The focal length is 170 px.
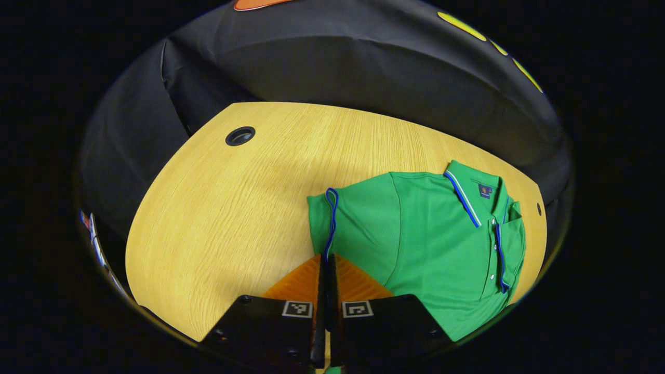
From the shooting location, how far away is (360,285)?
0.089 meters

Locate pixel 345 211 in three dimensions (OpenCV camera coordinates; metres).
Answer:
(0.015, 0.025, 0.167)

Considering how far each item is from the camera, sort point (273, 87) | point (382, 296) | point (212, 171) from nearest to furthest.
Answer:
1. point (382, 296)
2. point (212, 171)
3. point (273, 87)

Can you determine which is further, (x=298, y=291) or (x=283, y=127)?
(x=283, y=127)

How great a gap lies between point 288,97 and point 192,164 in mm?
233

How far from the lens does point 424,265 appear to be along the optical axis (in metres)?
0.133

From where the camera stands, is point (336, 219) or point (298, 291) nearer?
point (298, 291)

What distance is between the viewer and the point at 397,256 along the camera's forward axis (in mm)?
141

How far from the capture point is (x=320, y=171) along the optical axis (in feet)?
0.647

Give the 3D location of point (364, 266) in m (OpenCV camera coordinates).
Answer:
(0.031, 0.079, 0.135)

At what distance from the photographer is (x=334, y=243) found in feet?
0.486

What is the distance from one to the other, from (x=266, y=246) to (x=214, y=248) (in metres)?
0.064

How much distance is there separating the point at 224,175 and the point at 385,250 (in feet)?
0.713

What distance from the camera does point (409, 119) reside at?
0.913 ft

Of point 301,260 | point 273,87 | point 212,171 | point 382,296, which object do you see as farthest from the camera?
point 273,87

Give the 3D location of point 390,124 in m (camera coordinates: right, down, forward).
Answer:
(0.106, -0.134, 0.266)

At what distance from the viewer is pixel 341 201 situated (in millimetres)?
173

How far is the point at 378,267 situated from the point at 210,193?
8.50 inches

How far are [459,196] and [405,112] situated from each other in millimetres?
201

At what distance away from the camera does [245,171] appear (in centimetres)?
19.3

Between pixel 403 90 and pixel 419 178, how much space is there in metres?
0.185

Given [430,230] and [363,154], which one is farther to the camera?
[363,154]

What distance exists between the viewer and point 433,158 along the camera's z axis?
0.224m
